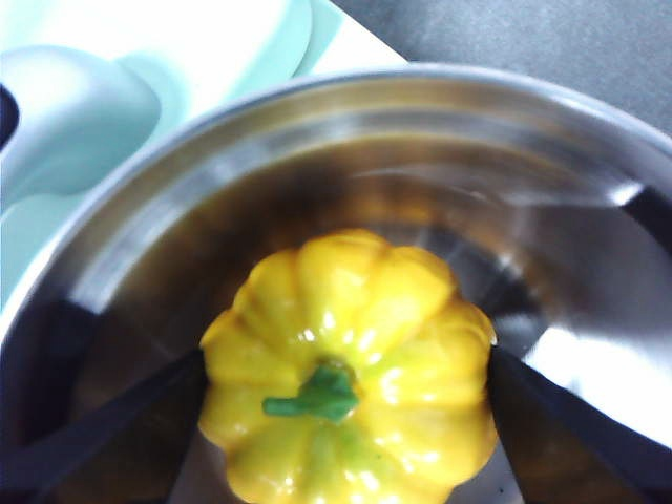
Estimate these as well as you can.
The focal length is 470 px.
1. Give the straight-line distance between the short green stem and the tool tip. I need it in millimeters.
26
